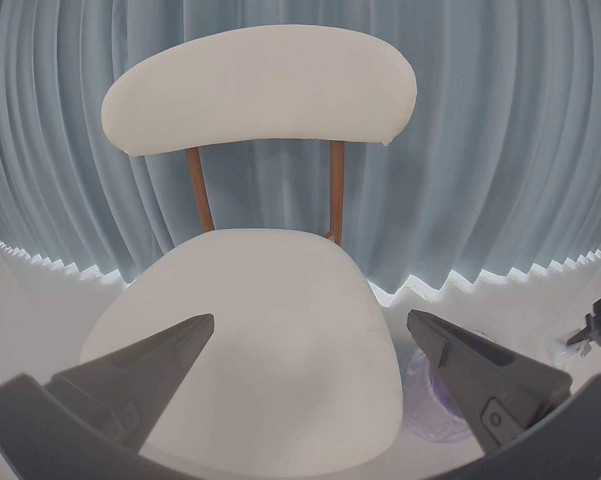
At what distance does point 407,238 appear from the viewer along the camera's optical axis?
1.983ft

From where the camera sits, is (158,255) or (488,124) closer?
(488,124)

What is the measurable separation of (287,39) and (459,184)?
624mm

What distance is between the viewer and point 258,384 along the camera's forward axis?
193mm

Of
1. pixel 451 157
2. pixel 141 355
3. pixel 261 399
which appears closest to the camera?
pixel 141 355

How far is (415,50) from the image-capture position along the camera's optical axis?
1.062ft

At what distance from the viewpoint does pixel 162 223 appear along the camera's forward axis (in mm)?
592

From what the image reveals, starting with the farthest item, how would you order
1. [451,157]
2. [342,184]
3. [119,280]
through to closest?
[119,280] → [451,157] → [342,184]

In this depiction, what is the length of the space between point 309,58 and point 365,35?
87 mm

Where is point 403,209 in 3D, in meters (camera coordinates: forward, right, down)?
(0.574, 0.307, -0.085)

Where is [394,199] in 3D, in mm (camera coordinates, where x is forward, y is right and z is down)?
(588, 285, -119)

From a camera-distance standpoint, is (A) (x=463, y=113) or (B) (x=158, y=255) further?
(B) (x=158, y=255)

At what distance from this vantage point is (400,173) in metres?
0.534

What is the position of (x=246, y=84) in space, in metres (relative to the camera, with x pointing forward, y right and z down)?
(0.262, -0.086, -0.236)

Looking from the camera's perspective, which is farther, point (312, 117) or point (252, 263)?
point (252, 263)

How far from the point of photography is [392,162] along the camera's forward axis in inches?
21.07

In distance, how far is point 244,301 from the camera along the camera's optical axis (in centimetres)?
28.0

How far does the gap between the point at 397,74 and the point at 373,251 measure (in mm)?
622

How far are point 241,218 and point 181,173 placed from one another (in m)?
0.222

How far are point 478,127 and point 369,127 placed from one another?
457 millimetres

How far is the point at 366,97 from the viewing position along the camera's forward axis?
0.762 feet

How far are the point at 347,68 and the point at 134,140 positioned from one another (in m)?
0.354

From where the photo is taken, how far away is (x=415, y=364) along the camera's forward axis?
0.382m
